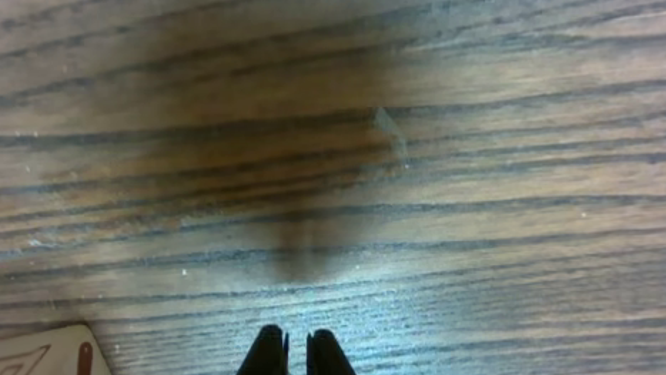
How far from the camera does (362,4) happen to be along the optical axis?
0.09m

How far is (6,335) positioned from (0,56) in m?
0.07

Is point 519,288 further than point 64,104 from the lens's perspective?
Yes

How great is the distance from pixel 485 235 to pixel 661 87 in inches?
1.87

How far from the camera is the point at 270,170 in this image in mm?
102

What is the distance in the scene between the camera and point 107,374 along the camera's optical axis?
11.6cm

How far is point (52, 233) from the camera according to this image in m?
0.10

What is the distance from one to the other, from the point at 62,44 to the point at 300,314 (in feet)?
0.26

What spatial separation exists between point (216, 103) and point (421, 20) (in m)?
0.04

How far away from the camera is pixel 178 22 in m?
0.09

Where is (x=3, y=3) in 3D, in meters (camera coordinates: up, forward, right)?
(0.037, 0.087, -0.065)

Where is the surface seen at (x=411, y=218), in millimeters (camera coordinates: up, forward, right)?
(-7, 107, 18)

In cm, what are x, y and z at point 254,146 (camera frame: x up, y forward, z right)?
(0.9, 10.0, -1.7)

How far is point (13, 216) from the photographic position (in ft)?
0.34

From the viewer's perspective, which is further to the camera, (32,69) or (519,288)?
(519,288)

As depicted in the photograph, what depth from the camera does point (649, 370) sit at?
4.91 inches

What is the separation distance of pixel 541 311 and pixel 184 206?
90 mm

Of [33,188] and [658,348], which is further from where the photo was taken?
[658,348]

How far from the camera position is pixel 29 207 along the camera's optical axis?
0.10m

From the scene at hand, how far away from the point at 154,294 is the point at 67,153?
0.04m

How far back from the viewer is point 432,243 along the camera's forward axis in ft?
0.36
